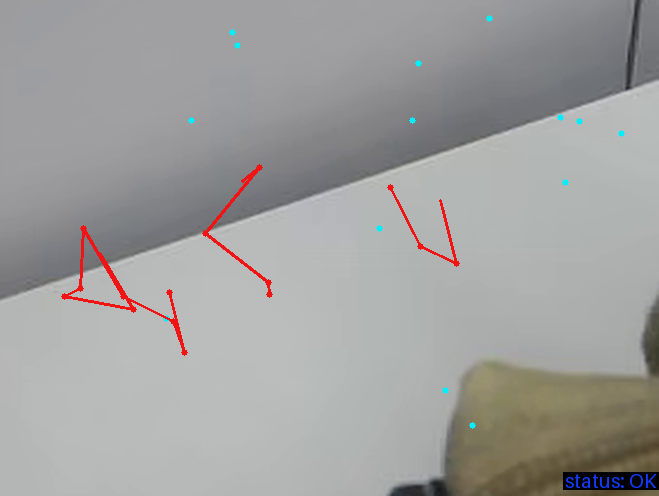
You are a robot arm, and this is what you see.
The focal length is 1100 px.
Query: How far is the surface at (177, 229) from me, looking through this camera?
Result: approx. 20.6 in
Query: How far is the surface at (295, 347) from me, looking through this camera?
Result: approx. 16.7 in
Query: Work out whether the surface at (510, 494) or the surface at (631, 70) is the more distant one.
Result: the surface at (631, 70)
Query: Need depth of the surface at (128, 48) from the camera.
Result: approx. 18.1 in
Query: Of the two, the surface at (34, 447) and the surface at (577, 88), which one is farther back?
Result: the surface at (577, 88)
